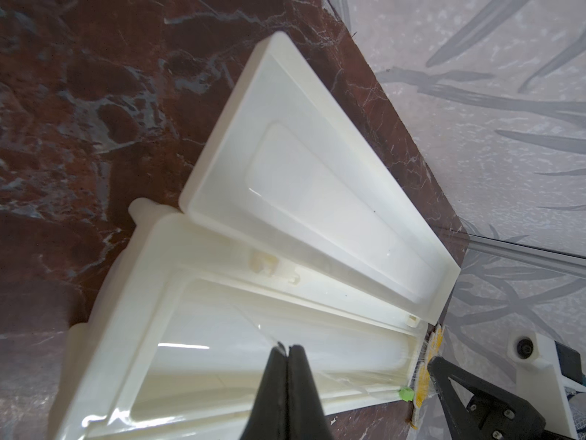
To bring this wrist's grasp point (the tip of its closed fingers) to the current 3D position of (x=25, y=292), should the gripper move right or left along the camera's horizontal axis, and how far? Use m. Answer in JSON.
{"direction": "left", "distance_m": 0.134}

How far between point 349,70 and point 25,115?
0.245m

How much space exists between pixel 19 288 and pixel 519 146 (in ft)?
1.634

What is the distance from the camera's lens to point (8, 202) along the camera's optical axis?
11.3cm

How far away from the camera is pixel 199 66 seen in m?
0.156

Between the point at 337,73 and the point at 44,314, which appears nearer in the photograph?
the point at 44,314

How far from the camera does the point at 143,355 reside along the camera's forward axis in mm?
92

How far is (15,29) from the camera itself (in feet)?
0.344

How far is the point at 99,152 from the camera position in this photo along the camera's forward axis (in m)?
0.132

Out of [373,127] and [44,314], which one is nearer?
[44,314]

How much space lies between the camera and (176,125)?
0.154 metres

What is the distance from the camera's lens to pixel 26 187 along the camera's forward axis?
0.116 m

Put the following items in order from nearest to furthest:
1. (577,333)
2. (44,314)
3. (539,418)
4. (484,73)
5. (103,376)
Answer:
1. (103,376)
2. (44,314)
3. (539,418)
4. (484,73)
5. (577,333)

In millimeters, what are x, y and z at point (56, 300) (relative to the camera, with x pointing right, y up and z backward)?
(-129, -41, -131)

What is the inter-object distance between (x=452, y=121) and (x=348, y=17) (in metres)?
0.193

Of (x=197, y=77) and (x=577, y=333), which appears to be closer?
(x=197, y=77)

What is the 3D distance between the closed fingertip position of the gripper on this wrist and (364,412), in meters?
0.439

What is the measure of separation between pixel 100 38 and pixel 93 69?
0.050 feet

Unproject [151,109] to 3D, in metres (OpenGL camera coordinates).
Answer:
(-0.084, 0.061, -0.143)

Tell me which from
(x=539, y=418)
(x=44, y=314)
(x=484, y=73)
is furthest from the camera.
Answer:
(x=484, y=73)

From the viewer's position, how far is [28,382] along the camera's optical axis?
0.129 meters

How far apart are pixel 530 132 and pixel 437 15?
191 millimetres

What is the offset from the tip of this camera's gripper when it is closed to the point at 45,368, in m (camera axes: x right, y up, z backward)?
(-0.135, -0.027, -0.037)

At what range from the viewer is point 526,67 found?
23.3 centimetres

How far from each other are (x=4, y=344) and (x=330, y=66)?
0.937 feet

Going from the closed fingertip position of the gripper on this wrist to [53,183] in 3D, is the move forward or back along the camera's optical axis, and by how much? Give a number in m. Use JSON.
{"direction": "forward", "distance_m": 0.026}

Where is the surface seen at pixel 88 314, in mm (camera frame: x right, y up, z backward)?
(-120, -51, -141)
